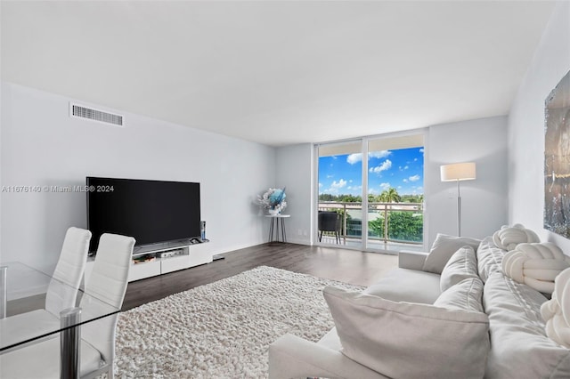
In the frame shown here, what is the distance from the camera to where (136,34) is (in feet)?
6.98

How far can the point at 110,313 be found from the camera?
4.06 ft

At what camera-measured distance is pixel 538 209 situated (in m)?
2.25

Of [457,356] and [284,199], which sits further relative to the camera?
[284,199]

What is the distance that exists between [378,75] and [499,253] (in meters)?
1.99

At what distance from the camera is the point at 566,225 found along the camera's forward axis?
1541 mm

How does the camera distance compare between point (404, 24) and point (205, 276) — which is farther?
point (205, 276)

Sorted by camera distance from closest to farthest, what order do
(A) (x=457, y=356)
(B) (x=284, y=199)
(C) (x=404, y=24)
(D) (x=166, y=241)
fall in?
(A) (x=457, y=356) → (C) (x=404, y=24) → (D) (x=166, y=241) → (B) (x=284, y=199)

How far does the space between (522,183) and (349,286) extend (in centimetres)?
233

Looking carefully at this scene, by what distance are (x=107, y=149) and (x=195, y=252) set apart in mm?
2091

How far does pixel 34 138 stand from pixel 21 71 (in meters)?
0.82

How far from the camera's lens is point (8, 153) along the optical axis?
3.04 m

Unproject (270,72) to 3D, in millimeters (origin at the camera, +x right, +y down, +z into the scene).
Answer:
(-153, -1219, 2785)

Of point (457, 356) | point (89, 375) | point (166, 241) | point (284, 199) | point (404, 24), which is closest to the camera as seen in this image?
point (457, 356)

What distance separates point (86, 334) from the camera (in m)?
1.44

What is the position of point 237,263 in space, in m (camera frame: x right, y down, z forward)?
(-0.84, 1.31, 4.70)

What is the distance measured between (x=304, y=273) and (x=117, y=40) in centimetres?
356

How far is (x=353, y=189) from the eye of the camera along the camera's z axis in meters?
6.12

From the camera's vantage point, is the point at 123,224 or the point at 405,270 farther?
the point at 123,224

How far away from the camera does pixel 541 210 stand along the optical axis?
215 cm

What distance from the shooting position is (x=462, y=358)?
0.75m

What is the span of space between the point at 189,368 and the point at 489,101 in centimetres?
465

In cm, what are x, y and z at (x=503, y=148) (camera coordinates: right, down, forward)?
(354, -67, 433)
